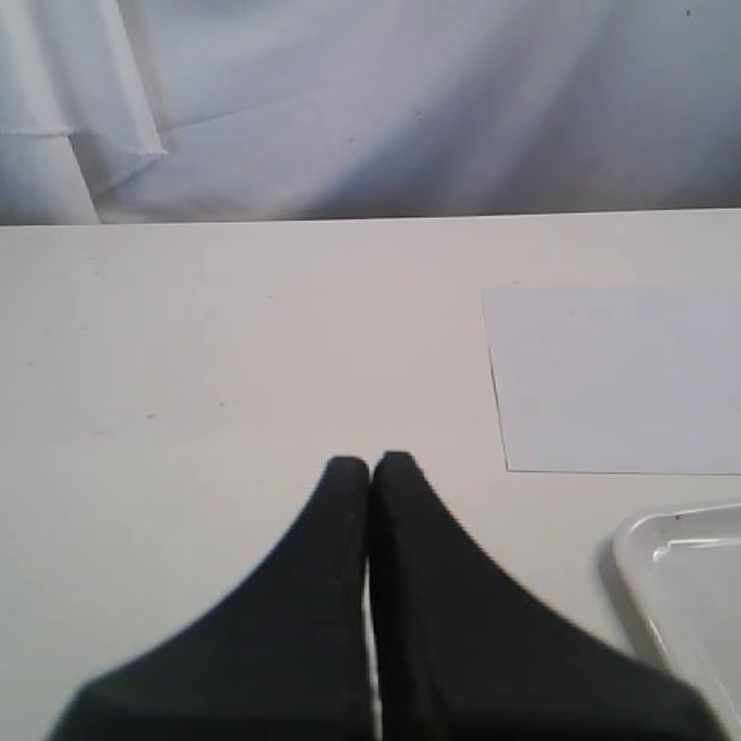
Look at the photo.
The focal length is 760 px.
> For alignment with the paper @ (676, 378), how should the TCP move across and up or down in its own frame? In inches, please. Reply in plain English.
The alignment correction needed for the paper @ (676, 378) in the gripper's own frame is 7.8 inches to the right and 5.0 inches down.
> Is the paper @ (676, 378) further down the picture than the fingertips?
No.
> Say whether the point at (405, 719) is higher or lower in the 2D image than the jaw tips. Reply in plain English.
The point at (405, 719) is lower in the 2D image.
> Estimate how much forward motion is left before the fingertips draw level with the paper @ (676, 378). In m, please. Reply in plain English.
Counting only the direction the gripper points, the paper @ (676, 378) is ahead of the jaw tips by 0.349 meters.
